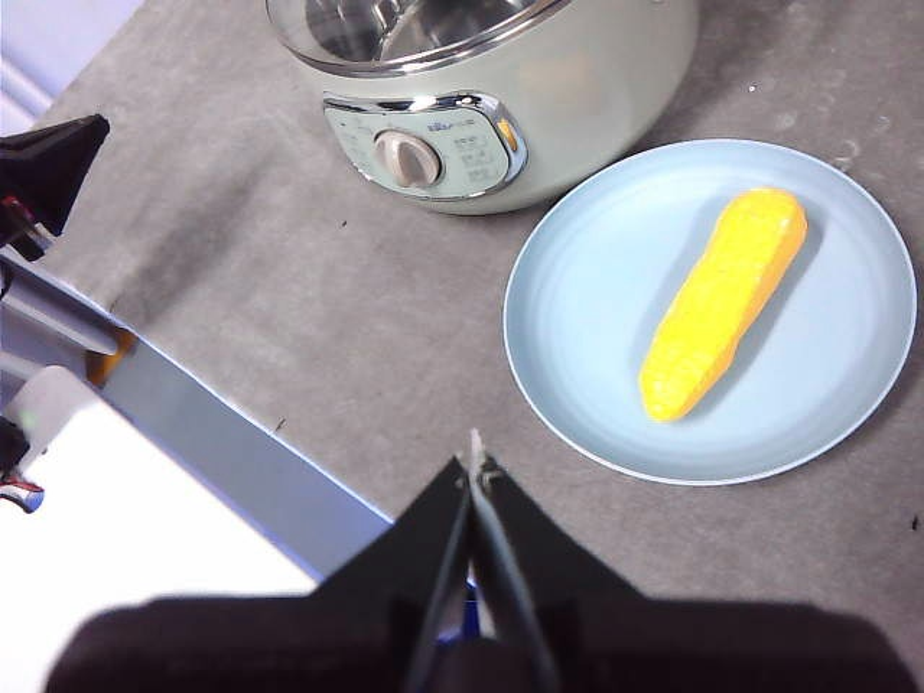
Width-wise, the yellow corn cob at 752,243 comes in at 1.5 inches.
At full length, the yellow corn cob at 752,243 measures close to 5.1 inches.
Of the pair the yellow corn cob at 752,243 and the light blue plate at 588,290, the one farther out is the light blue plate.
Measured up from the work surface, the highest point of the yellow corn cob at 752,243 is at 1.6 inches.
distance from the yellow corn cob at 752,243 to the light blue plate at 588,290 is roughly 3.7 inches
